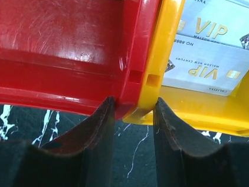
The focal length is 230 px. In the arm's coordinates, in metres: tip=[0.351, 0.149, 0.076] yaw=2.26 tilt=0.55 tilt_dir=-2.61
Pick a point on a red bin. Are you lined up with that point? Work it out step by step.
Red bin: at (66, 39)
Spot straight below the gripper: (134, 102)
Gap right in the image ≈ -0.051 m
Gap up in the image ≈ 0.031 m
Image right, in the arm's axes = (cos(yaw), sin(yaw)) = (cos(2.26), sin(2.26)) = (-0.636, 0.772)
Image up, in the arm's axes = (-sin(yaw), cos(yaw)) = (-0.772, -0.636)
Move = gap right * image right + gap up * image up = -0.051 * (-0.636, 0.772) + 0.031 * (-0.772, -0.636) = (0.009, -0.059) m
Goal = tip + move = (0.351, 0.149) + (0.009, -0.059) = (0.360, 0.090) m
Length of the move = sqrt(0.009^2 + (-0.059)^2) = 0.060 m
Lined up (within 0.02 m)? 0.060 >= 0.02, so no
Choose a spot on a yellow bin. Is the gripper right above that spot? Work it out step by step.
Yellow bin: at (214, 111)
Spot straight below the gripper: (134, 102)
Gap right in the image ≈ 0.073 m
Gap up in the image ≈ -0.029 m
Image right, in the arm's axes = (cos(yaw), sin(yaw)) = (cos(2.26), sin(2.26)) = (-0.636, 0.772)
Image up, in the arm's axes = (-sin(yaw), cos(yaw)) = (-0.772, -0.636)
Move = gap right * image right + gap up * image up = 0.073 * (-0.636, 0.772) + (-0.029) * (-0.772, -0.636) = (-0.024, 0.075) m
Goal = tip + move = (0.351, 0.149) + (-0.024, 0.075) = (0.327, 0.224) m
Length of the move = sqrt((-0.024)^2 + 0.075^2) = 0.079 m
Lined up (within 0.02 m)? 0.079 >= 0.02, so no
